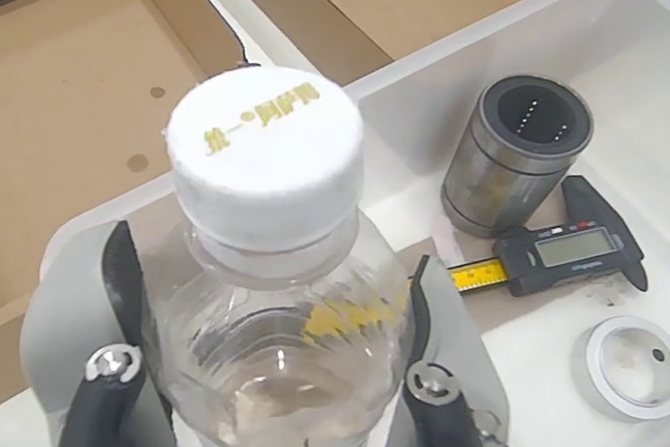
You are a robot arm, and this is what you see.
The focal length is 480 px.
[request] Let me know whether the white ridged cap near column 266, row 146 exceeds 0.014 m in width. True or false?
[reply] True
